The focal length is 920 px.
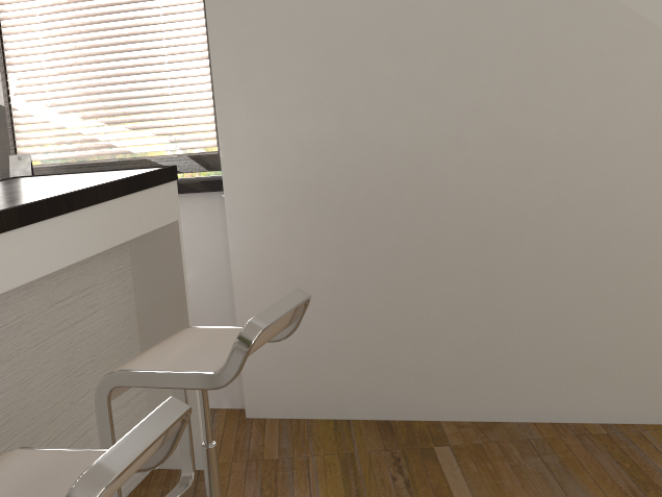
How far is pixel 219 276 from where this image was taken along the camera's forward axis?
398 cm

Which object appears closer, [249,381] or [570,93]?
[570,93]

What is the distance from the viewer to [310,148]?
3669 millimetres

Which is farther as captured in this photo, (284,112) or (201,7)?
(201,7)

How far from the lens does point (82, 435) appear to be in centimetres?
295

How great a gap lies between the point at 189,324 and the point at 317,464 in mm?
693

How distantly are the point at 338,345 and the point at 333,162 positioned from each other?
75 centimetres

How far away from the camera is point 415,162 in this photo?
3591 mm

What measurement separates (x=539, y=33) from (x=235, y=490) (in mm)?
1964

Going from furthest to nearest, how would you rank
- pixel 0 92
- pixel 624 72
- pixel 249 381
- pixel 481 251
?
pixel 0 92 → pixel 249 381 → pixel 481 251 → pixel 624 72

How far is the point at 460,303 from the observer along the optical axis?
144 inches

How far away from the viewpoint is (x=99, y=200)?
267 centimetres

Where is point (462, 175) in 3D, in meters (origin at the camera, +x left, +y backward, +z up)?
(-0.50, -3.56, 0.28)

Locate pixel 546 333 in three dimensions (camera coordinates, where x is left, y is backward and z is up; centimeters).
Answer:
(-82, -361, -32)

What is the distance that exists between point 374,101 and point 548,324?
3.53 feet

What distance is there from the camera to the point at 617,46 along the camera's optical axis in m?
3.36

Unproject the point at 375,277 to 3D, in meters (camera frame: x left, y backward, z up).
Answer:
(-0.17, -3.71, -0.12)

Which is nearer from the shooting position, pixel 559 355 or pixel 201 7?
pixel 559 355

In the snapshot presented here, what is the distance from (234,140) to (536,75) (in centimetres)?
120

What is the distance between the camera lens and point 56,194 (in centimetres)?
254

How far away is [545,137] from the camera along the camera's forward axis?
3.47 meters

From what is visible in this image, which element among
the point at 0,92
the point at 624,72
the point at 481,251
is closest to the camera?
the point at 624,72

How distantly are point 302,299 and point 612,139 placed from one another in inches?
64.8
